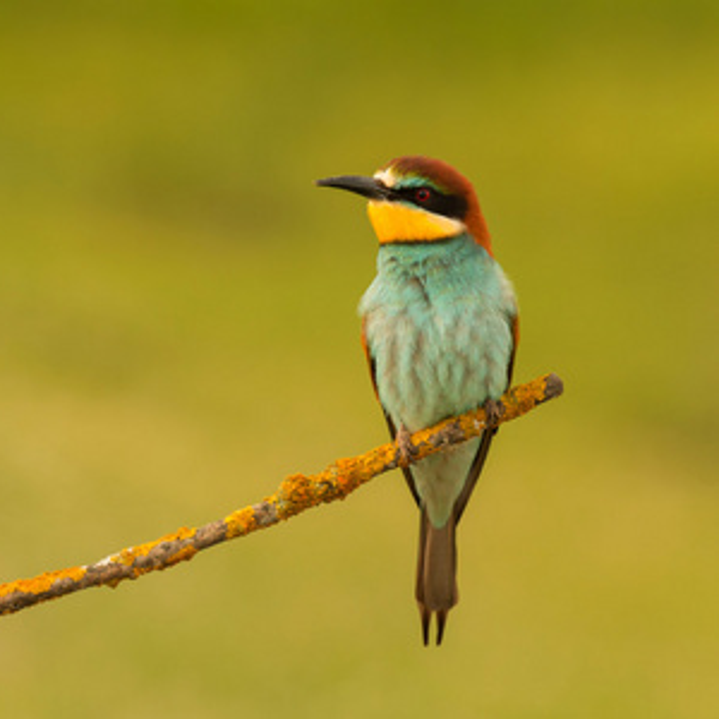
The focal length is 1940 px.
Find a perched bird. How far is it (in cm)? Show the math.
Pixel: (432, 343)
Edge pixels: (418, 156), (442, 636)
Apparent size = √((442 − 418)² + (636 − 156)²) = 481 px
Real size ≈ 23.0 cm
Depth = focal length × real size / apparent size = 1940 × 23.0 / 481 = 92.8 cm
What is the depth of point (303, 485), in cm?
76.8
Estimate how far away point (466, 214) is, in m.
0.91
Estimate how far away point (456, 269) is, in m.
0.93
